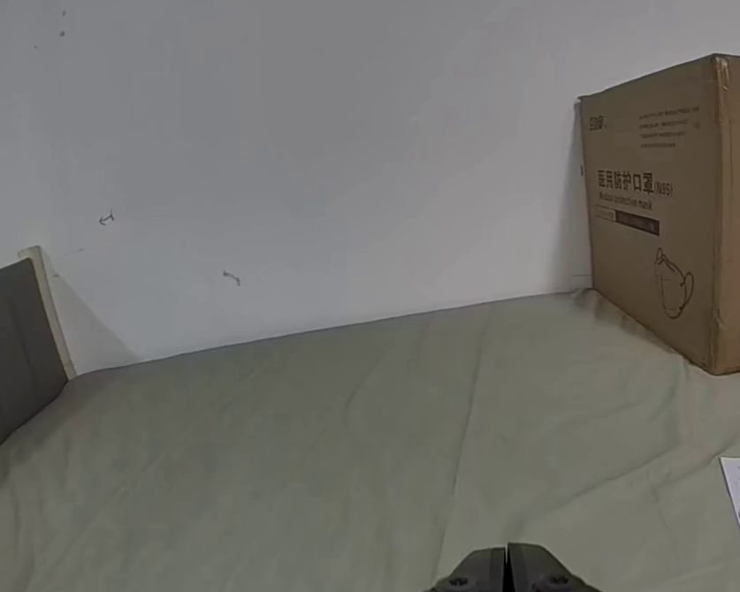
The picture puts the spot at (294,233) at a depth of 1.26 m.
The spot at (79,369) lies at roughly 1.40 m from the camera.
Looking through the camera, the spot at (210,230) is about 1.28 m away.
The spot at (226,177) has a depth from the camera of 1.24 m.
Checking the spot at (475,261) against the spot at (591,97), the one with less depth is the spot at (591,97).
